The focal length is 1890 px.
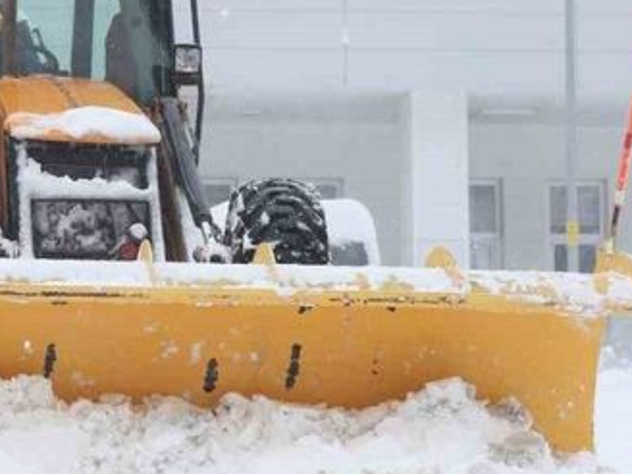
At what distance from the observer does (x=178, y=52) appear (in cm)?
895

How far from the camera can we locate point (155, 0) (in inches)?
357

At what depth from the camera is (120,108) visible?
813cm

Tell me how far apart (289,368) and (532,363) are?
3.16 feet

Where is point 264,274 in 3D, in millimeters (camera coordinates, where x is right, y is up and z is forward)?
(-187, -137, 6933)

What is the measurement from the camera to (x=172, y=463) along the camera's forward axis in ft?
22.3

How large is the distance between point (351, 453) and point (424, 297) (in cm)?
67

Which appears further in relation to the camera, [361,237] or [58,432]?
[361,237]

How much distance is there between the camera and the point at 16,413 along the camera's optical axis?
692cm

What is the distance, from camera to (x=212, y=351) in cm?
720

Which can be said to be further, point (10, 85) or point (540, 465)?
point (10, 85)

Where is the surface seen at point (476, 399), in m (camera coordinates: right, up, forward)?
(0.62, -0.63, 7.47)

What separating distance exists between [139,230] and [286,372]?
93 centimetres

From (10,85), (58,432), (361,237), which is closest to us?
(58,432)

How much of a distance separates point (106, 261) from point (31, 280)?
765mm

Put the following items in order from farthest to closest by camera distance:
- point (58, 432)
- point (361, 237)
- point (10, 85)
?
point (361, 237) > point (10, 85) > point (58, 432)

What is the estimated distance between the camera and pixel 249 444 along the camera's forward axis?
6964 millimetres

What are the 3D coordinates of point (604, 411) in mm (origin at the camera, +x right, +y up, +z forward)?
(1960, -1192, 13240)

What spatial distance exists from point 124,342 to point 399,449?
1096mm

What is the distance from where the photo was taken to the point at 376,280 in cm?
707

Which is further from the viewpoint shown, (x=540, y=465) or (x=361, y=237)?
(x=361, y=237)

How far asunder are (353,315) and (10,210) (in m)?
1.52

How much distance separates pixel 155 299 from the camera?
679 centimetres
